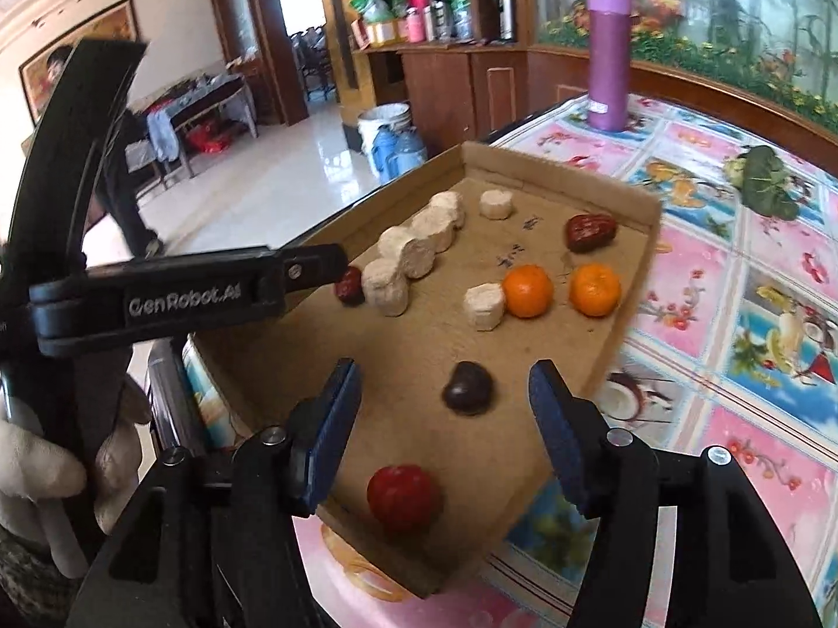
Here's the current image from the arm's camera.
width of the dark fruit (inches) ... 1
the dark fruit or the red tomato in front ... red tomato
